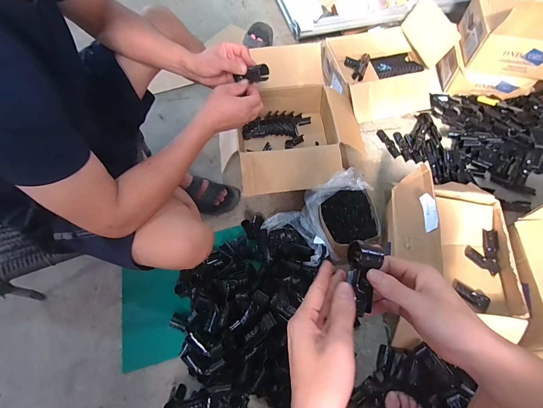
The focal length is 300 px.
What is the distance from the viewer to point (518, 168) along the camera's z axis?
0.954 meters

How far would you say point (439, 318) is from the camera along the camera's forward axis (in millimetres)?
289

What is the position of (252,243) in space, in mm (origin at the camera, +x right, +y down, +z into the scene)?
(-54, 115, 890)

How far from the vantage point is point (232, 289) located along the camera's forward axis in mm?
716

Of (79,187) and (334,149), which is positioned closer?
(79,187)

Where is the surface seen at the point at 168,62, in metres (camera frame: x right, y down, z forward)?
(-0.228, -0.316, 0.688)

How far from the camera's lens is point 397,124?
3.703 ft

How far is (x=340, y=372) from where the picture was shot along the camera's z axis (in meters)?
0.262

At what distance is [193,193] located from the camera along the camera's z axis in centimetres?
96.0

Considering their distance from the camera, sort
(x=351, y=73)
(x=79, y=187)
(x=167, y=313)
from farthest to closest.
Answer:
(x=351, y=73) > (x=167, y=313) > (x=79, y=187)

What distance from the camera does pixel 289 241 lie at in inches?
35.82

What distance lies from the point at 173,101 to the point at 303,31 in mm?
598

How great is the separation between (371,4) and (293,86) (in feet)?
1.986

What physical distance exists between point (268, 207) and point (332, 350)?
0.728 meters

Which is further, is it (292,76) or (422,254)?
(292,76)

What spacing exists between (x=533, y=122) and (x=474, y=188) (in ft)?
1.292

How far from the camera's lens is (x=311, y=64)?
1.043 m

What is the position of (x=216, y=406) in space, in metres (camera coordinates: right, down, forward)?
(-0.124, 0.468, 0.701)

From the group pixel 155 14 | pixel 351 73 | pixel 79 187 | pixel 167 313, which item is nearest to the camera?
pixel 79 187

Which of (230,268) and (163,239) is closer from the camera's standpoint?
(163,239)

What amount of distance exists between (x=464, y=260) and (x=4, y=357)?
3.987ft

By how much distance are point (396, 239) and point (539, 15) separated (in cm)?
77.4

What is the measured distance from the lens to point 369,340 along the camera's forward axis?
2.447 ft
